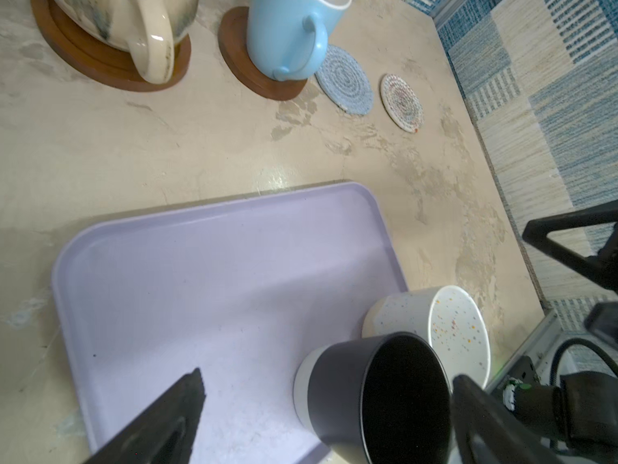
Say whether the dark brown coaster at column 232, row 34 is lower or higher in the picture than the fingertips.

higher

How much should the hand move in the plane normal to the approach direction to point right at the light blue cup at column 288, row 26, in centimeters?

left 3.0 centimeters; up 13.6 centimeters

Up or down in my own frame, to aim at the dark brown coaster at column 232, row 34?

up

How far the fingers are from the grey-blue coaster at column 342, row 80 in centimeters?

39.7 centimeters

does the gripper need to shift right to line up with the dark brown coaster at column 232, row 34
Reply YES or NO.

NO

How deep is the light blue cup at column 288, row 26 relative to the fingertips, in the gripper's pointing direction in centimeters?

24.5 centimeters

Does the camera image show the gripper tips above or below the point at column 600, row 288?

below

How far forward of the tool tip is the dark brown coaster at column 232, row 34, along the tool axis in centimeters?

30.1 centimeters

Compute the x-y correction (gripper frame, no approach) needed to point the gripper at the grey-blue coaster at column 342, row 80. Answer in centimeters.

right 3.0 centimeters; up 9.9 centimeters

